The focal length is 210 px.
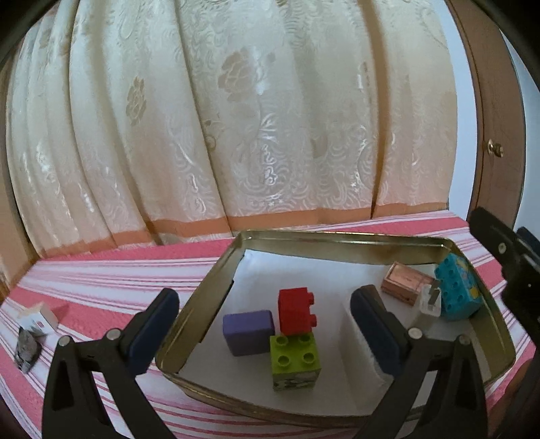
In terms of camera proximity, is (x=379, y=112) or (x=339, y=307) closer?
(x=339, y=307)

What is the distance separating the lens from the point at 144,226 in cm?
33.5

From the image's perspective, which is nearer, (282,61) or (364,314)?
(364,314)

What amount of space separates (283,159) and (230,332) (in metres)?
0.249

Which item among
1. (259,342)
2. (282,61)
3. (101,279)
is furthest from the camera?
(101,279)

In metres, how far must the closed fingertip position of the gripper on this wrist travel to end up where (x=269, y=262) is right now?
0.130

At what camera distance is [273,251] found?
268 millimetres

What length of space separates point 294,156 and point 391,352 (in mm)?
286

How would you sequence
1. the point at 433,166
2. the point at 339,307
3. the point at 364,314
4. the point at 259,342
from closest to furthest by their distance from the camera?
the point at 364,314 < the point at 259,342 < the point at 339,307 < the point at 433,166

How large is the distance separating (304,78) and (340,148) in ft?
0.426

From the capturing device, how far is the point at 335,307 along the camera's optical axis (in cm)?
19.3

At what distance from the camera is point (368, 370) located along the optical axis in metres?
0.123

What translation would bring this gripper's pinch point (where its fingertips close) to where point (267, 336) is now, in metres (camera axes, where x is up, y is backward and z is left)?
(-0.045, -0.012, -0.003)

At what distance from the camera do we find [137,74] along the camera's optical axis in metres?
0.206

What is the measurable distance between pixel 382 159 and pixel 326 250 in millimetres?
207

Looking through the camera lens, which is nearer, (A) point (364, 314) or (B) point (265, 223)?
(A) point (364, 314)

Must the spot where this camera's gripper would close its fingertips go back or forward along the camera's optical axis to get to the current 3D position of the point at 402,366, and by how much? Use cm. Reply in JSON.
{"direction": "back", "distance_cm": 8.1}

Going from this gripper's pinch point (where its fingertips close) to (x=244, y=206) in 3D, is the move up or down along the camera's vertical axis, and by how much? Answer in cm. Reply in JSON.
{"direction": "up", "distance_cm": 7.5}

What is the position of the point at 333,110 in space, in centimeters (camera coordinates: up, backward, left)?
(18.8, -27.1, -10.8)

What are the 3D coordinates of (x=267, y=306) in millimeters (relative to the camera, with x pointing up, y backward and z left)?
(-78, -205, -4)

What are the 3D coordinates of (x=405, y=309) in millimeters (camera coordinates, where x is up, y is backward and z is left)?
(-82, -168, -148)

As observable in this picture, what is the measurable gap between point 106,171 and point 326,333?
0.386 meters

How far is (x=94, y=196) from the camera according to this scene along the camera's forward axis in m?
0.281

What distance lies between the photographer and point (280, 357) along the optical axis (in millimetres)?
114

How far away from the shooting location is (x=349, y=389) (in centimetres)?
11.4

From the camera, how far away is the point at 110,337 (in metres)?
0.057

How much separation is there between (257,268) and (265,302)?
5.3cm
